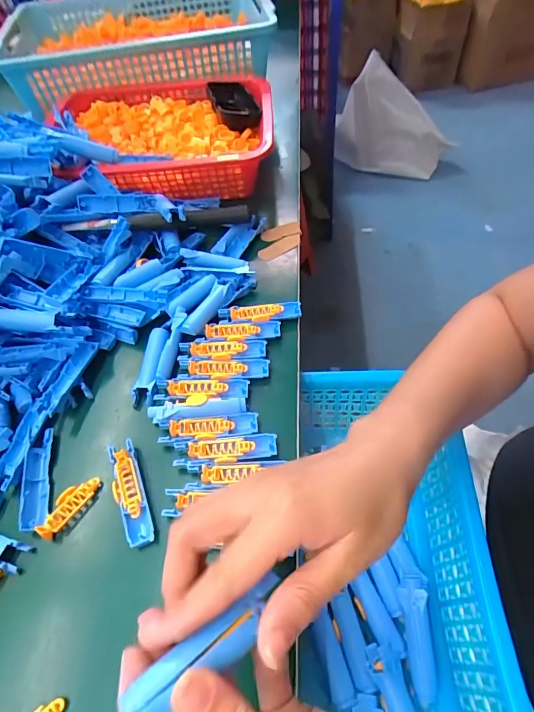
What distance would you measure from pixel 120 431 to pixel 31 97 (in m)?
0.509

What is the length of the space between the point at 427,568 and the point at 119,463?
0.268m

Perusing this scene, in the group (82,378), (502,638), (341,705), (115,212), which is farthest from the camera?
(115,212)

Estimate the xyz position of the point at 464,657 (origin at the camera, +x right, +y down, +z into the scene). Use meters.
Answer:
(0.138, 0.210, 0.281)

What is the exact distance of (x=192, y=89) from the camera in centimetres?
55.5

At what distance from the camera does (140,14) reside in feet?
2.118

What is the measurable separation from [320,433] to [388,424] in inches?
7.56

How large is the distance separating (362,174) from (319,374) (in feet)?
5.898

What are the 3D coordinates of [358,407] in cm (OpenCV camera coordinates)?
(9.1, 5.0, 39.9)

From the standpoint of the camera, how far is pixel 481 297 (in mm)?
346

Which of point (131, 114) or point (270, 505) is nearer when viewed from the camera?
point (270, 505)

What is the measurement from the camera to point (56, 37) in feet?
2.162

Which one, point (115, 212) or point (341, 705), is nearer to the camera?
point (341, 705)

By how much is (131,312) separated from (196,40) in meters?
0.402

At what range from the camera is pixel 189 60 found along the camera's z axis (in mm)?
541

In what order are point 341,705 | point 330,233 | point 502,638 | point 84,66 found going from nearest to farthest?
point 502,638 < point 341,705 < point 84,66 < point 330,233

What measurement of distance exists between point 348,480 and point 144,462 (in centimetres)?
19.1

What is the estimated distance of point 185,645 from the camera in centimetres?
16.5

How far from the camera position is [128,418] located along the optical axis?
338mm

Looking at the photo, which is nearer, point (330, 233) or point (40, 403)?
point (40, 403)

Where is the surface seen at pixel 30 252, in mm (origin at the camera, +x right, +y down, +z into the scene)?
(-210, -92, 358)

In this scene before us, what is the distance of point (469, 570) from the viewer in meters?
0.283

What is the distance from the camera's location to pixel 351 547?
0.176 meters
